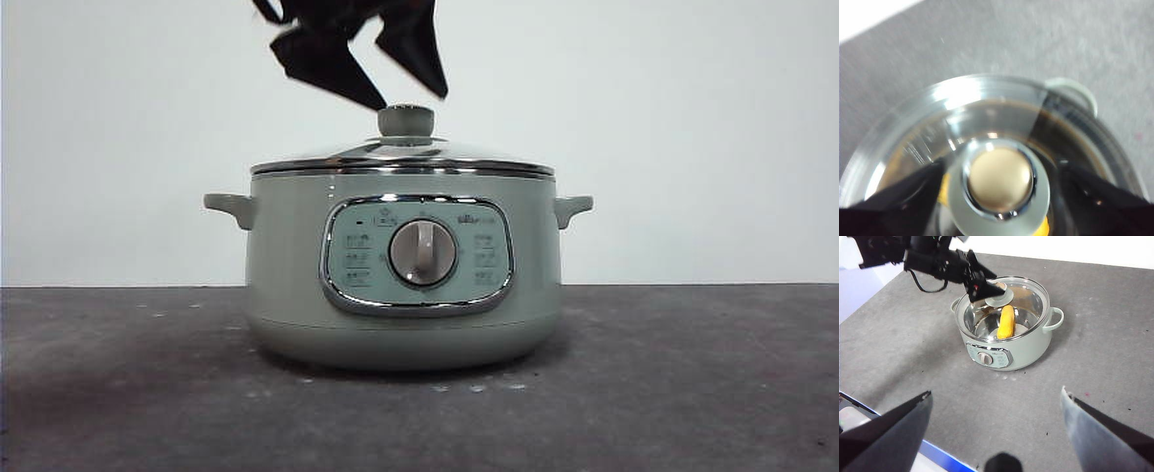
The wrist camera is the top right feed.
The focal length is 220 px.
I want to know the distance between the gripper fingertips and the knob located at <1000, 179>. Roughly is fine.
About 1 cm
